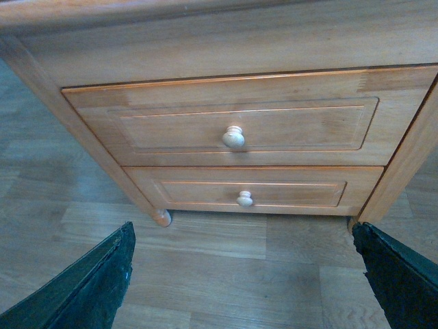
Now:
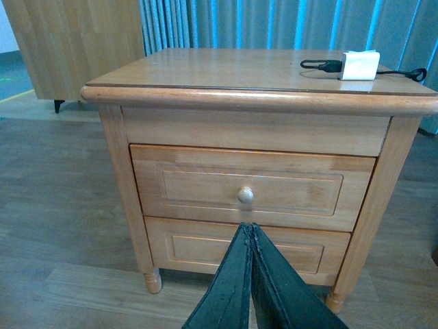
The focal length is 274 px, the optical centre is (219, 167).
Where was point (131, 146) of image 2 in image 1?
[64, 91]
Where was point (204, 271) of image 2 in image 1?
[207, 209]
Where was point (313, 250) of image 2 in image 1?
[332, 186]
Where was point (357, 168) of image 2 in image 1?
[405, 85]
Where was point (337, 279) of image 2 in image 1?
[363, 210]
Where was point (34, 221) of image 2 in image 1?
[39, 159]
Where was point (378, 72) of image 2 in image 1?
out of view
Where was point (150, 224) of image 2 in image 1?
[132, 173]
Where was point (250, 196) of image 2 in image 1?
[240, 139]
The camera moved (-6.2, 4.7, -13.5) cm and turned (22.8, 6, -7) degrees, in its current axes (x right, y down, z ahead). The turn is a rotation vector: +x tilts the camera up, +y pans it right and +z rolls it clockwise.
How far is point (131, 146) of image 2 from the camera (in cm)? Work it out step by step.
Same point in image 1: (64, 91)
Lens distortion: small
Corrected for the turn = (64, 91) rotated by (-22.8, -6, 7) degrees = (36, 180)
Disparity in x = 36 - 131 = -95 px
Pixels from centre = 36 - 219 = -183 px
Depth = (focal length × move right - pixels from centre × move ahead) / disparity = (274 × (-6.2) - (-183) × (-13.5)) / (-95) = (-1698.8 - 2470.5) / (-95) = -4169.3 / (-95) = 43.9 cm
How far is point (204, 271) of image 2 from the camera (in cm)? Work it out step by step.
Same point in image 1: (207, 209)
Lens distortion: small
Corrected for the turn = (207, 209) rotated by (-22.8, -6, 7) degrees = (160, 332)
Disparity in y = 332 - 271 = 61 px
Pixels from centre = 332 - 167 = 165 px
Depth = (focal length × move down - pixels from centre × move ahead) / disparity = (274 × 4.7 - 165 × (-13.5)) / 61 = (1287.8 - (-2227.5)) / 61 = 3515.3 / 61 = 57.6 cm
